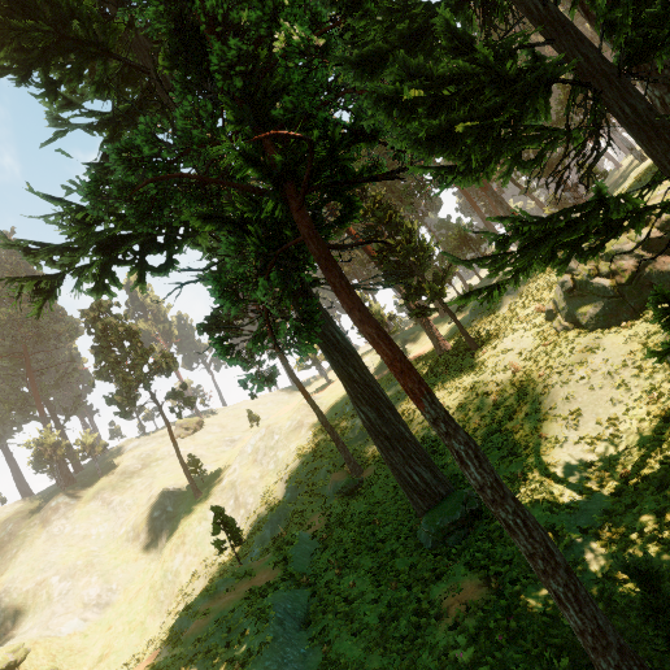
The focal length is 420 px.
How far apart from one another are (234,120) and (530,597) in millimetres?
16268

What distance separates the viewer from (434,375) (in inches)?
1231

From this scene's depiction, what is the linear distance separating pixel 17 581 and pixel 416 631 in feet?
154

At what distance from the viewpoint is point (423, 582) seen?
15.6 m

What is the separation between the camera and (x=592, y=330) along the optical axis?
21.6 metres

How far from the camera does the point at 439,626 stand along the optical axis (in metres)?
13.3

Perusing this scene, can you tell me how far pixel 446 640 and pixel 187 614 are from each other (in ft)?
45.8

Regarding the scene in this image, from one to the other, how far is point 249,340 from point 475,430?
1461 cm

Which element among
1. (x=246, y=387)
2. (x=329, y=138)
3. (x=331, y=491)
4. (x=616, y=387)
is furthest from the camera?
(x=246, y=387)

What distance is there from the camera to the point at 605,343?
20405mm

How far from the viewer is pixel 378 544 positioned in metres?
19.3

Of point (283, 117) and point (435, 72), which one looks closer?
point (435, 72)

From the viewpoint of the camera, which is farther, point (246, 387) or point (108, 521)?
point (108, 521)

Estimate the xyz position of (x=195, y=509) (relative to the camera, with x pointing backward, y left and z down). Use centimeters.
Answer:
(-4003, 1389, 1724)

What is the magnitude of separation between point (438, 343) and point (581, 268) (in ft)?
46.3

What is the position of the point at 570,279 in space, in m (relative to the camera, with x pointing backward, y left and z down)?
(-22.09, -11.85, -2.80)

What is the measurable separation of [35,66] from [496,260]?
24.0 metres

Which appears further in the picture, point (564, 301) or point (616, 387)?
point (564, 301)

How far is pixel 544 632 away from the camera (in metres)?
11.4

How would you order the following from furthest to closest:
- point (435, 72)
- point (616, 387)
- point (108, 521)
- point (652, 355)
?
point (108, 521), point (616, 387), point (652, 355), point (435, 72)

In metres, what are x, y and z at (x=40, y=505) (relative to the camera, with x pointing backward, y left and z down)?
(-55.94, 41.90, 24.28)

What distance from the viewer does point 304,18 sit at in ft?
39.6

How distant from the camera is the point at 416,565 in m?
16.7
